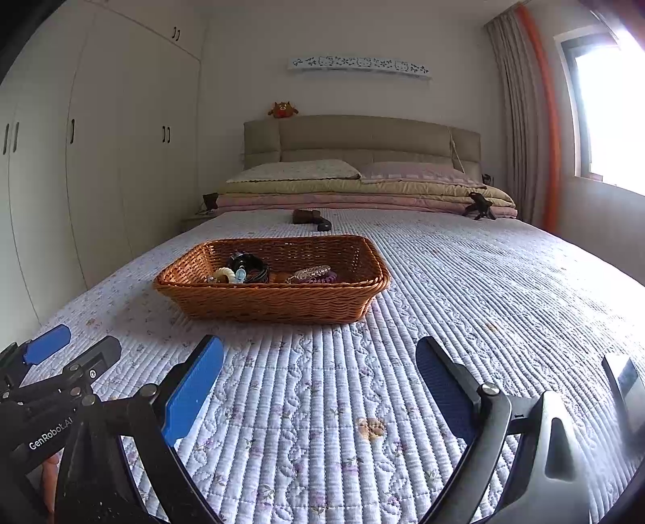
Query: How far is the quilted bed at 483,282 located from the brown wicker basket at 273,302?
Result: About 0.360 m
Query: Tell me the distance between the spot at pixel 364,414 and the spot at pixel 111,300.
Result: About 0.441 m
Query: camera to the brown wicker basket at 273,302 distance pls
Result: About 0.258 m
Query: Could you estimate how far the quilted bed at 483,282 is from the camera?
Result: About 0.374 m
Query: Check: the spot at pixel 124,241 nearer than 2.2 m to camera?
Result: Yes
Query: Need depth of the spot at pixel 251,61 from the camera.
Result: About 1.473 m
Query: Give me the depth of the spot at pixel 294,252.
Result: About 0.406 m
